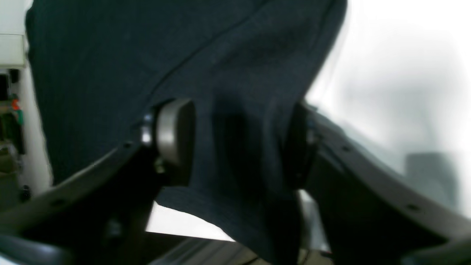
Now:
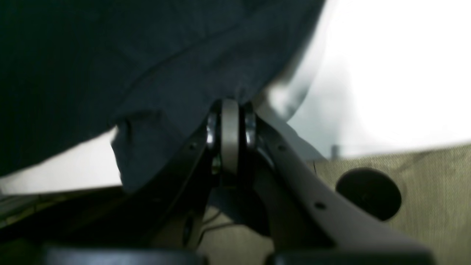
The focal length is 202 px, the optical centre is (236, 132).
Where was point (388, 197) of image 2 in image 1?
out of view
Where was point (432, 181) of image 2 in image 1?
out of view
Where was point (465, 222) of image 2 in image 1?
out of view
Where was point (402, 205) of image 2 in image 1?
out of view
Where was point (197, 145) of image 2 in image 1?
on the gripper
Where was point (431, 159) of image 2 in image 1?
out of view
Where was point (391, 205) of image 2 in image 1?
out of view
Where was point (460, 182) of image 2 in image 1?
out of view
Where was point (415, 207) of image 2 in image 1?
out of view
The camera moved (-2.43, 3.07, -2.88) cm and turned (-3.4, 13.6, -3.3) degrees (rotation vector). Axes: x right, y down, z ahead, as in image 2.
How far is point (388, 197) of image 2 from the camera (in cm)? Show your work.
In image 1: out of view, so can't triangulate
Estimated depth ~ 74.1 cm
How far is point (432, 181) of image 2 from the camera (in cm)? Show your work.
In image 1: out of view, so can't triangulate
Estimated depth ~ 69.7 cm
